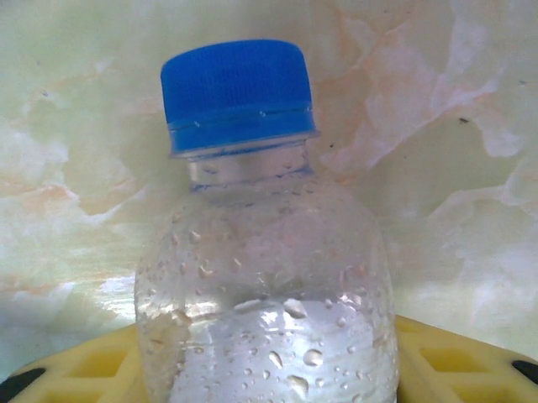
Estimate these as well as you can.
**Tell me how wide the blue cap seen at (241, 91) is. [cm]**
1.9cm.

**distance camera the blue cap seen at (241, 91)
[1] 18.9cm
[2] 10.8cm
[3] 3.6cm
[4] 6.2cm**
[4]

